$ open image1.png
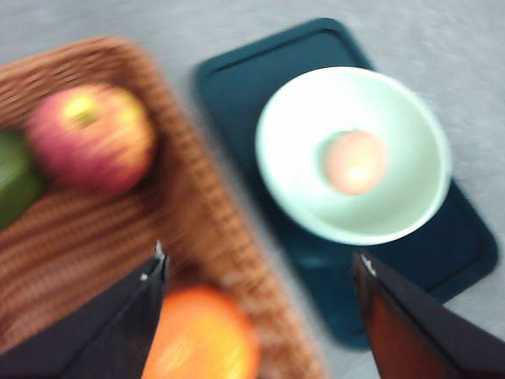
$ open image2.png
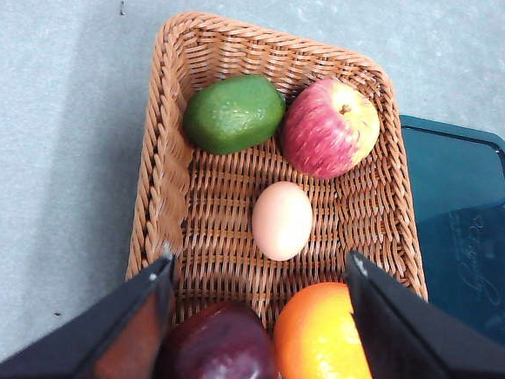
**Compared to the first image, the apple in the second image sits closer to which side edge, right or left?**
right

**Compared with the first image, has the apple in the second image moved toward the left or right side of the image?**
right

